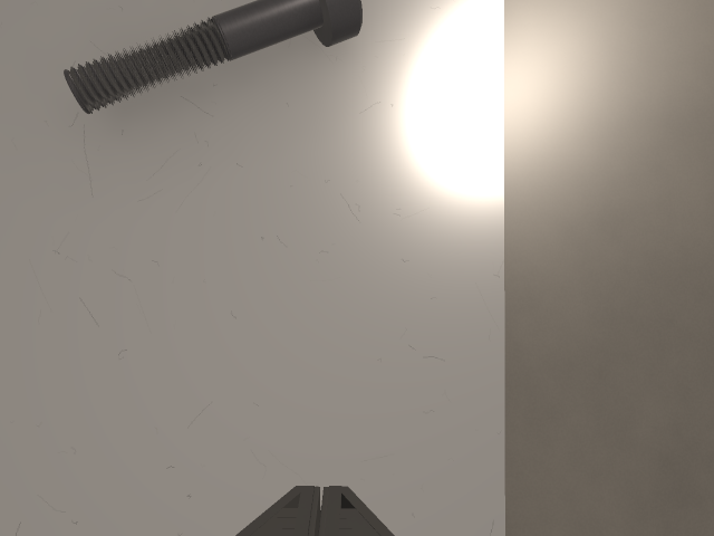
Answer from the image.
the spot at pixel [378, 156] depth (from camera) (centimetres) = 20.8
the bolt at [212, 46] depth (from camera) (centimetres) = 18.4
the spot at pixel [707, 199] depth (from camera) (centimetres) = 22.6
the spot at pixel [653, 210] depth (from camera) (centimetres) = 22.2
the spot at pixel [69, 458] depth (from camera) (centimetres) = 18.0
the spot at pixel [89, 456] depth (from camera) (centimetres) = 18.1
